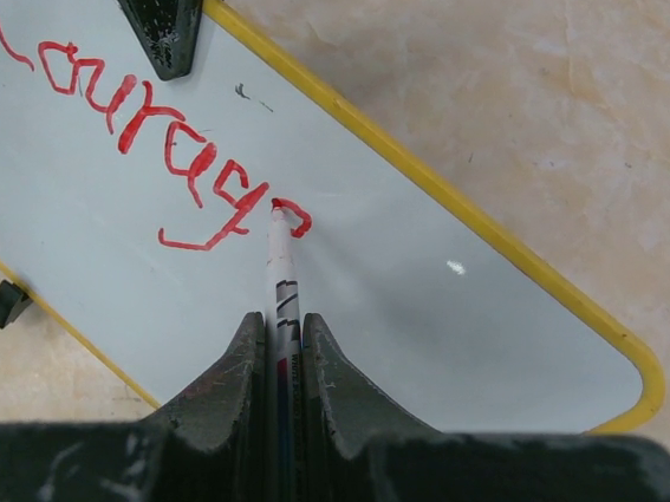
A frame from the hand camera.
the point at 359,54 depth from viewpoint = 0.352 m.
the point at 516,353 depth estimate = 0.173 m.
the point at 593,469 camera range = 0.034 m.
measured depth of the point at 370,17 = 0.357 m.
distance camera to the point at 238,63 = 0.167 m.
